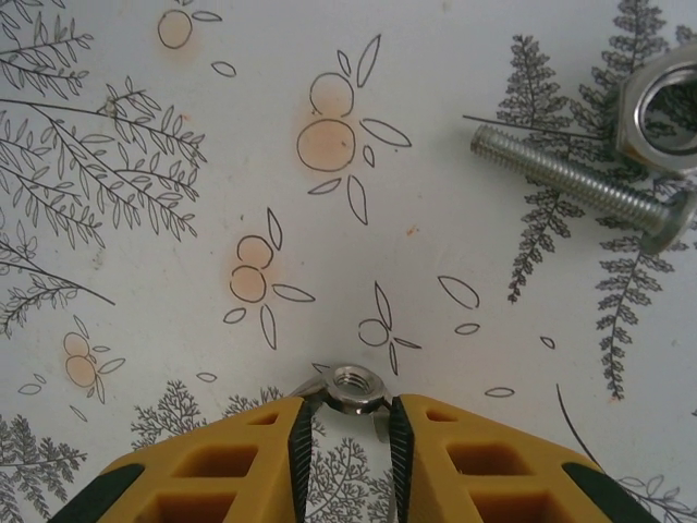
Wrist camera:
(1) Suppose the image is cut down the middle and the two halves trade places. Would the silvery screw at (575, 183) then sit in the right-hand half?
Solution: No.
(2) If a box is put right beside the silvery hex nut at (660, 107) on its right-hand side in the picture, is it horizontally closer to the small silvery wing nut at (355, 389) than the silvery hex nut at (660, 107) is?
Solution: No.
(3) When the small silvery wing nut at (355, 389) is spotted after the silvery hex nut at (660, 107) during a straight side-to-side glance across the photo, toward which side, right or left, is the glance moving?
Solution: Left.
